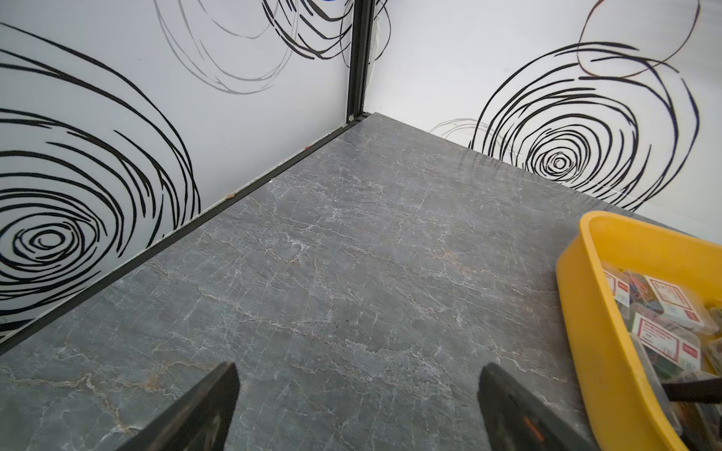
How far off is the yellow storage box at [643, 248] from whoever took this picture?
A. 0.20 metres B. 0.28 metres
B.
does the gripper need to shift left to line up with the yellow storage box
A. No B. Yes
A.
